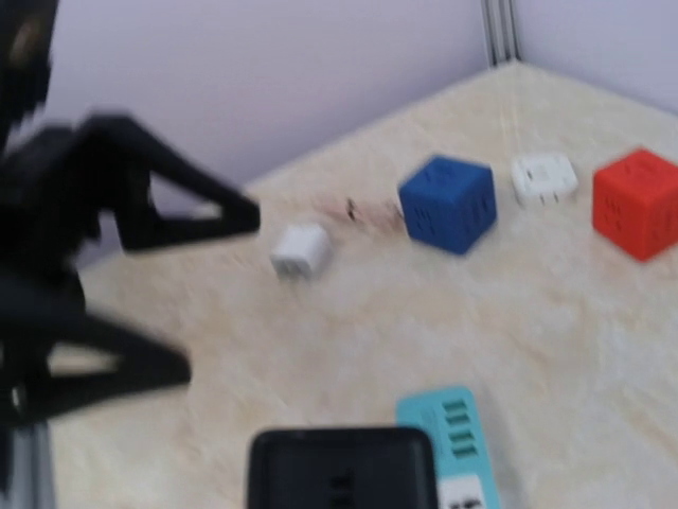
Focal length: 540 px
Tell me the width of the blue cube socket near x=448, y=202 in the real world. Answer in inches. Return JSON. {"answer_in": 3.6}
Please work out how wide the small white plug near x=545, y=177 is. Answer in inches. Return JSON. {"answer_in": 2.3}
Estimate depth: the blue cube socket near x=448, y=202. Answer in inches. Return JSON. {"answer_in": 16.5}
